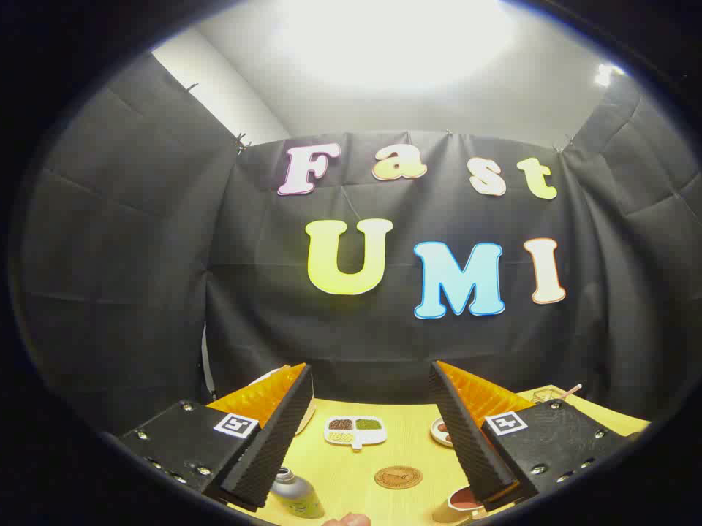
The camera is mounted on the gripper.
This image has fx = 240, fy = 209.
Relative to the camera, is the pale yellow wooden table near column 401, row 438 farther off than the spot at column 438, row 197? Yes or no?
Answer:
No
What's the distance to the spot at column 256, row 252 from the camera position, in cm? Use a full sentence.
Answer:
The z-distance from the camera to the spot at column 256, row 252 is 87.5 centimeters.
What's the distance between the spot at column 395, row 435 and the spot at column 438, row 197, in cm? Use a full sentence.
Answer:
The Euclidean distance from the spot at column 395, row 435 to the spot at column 438, row 197 measures 91.7 centimeters.
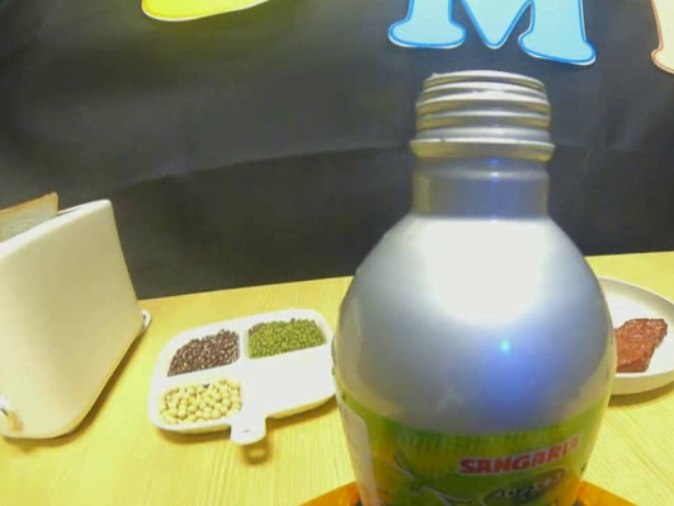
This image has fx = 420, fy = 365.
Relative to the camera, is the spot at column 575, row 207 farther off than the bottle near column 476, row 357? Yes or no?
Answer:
Yes
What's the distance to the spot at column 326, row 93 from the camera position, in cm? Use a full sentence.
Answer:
The z-distance from the camera to the spot at column 326, row 93 is 51.1 centimeters.
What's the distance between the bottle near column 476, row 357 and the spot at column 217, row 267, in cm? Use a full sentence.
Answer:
The Euclidean distance from the bottle near column 476, row 357 to the spot at column 217, row 267 measures 52.3 centimeters.
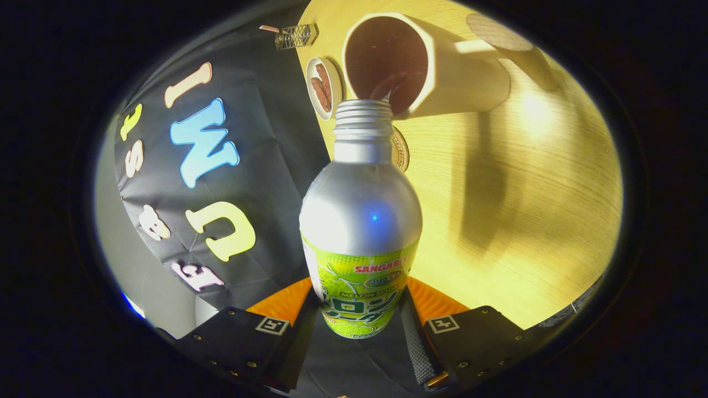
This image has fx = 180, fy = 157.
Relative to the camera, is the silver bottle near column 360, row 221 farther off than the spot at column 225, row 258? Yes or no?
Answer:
No
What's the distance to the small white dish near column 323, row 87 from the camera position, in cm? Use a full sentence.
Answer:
The z-distance from the camera to the small white dish near column 323, row 87 is 33.2 centimeters.
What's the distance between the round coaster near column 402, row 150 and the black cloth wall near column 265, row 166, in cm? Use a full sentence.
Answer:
The Euclidean distance from the round coaster near column 402, row 150 to the black cloth wall near column 265, row 166 measures 55.5 centimeters.
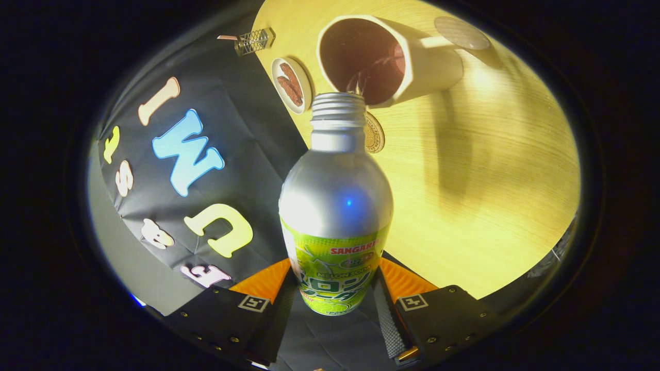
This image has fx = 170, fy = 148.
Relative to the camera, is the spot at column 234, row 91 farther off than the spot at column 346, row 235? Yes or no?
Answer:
Yes
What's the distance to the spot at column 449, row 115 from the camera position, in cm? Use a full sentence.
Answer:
The z-distance from the camera to the spot at column 449, row 115 is 14.2 centimeters.
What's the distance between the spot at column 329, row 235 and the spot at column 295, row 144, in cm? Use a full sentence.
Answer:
The Euclidean distance from the spot at column 329, row 235 to the spot at column 295, row 144 measures 66.1 centimeters.
